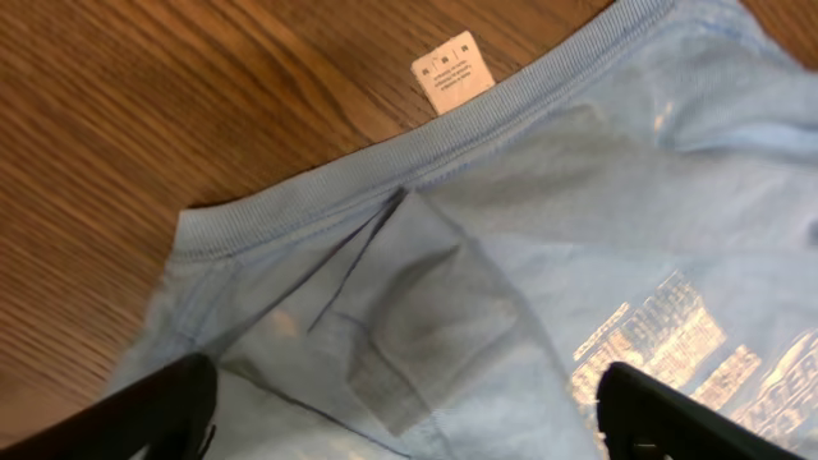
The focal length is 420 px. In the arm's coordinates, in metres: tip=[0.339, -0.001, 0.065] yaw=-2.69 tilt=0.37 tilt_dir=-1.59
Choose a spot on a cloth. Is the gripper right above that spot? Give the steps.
Cloth: pixel (571, 231)
Spot straight below the gripper: (376, 292)
Gap right in the image ≈ 0.083 m
Gap up in the image ≈ 0.024 m
Image right, in the arm's axes = (cos(yaw), sin(yaw)) = (cos(-2.69), sin(-2.69)) = (-0.900, -0.436)
Image up, in the arm's axes = (-sin(yaw), cos(yaw)) = (0.436, -0.900)
Move = gap right × image right + gap up × image up = 0.083 × (-0.900, -0.436) + 0.024 × (0.436, -0.900) = (-0.064, -0.058) m
Target = tip + move = (0.339, -0.001) + (-0.064, -0.058) = (0.275, -0.059) m
Length of the move = √((-0.064)² + (-0.058)²) = 0.086 m
Lined up (within 0.02 m)? 0.086 ≥ 0.02, so no
